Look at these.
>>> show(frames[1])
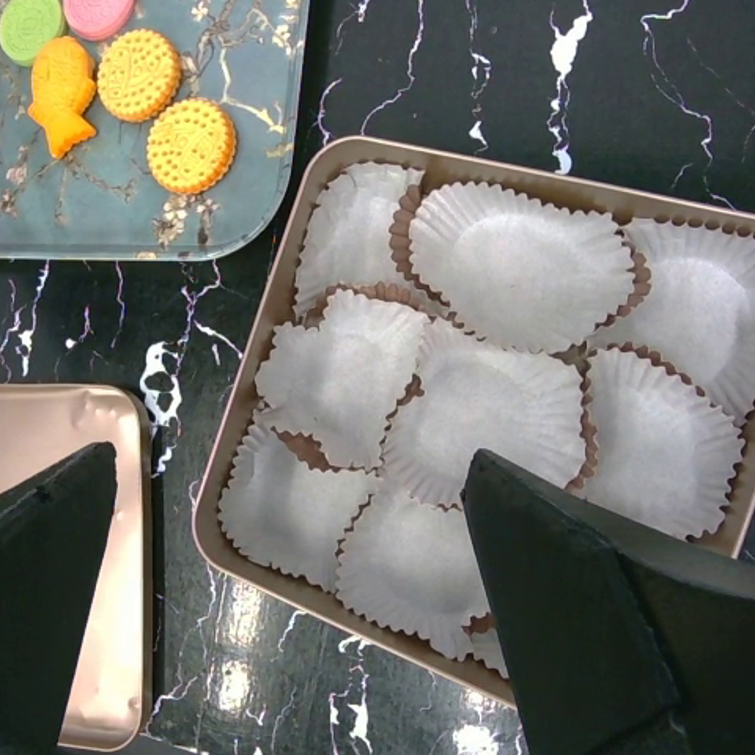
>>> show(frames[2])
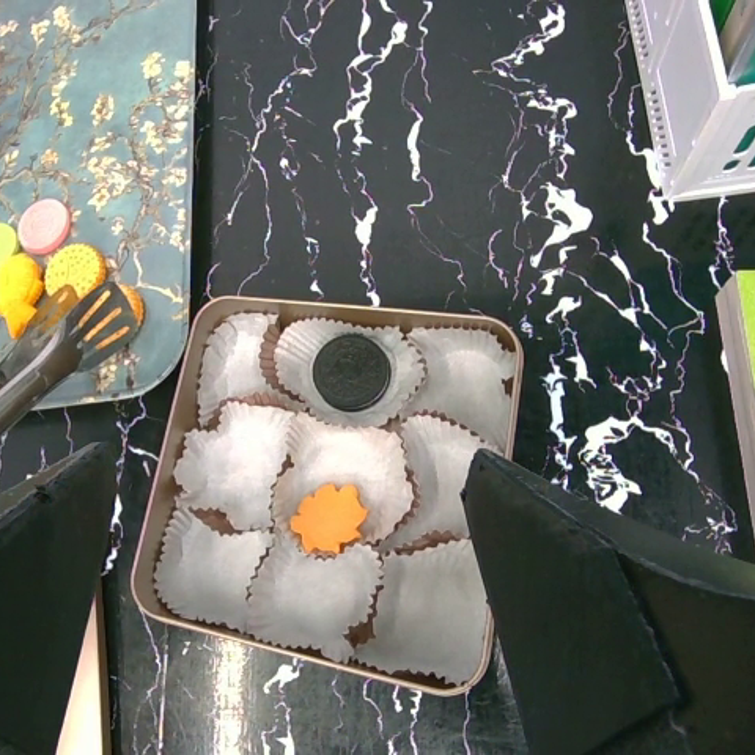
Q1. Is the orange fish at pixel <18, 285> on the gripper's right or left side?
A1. It's left for the orange fish at pixel <18, 285>.

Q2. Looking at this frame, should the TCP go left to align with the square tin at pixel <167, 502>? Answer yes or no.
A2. Yes

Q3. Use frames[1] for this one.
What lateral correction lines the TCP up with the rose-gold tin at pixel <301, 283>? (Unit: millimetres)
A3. Roughly 7mm to the right.

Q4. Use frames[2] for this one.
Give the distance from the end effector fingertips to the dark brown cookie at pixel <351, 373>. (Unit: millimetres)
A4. That's about 224mm.

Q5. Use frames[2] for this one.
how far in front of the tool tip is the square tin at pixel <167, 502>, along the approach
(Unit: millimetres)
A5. The square tin at pixel <167, 502> is 97mm ahead.

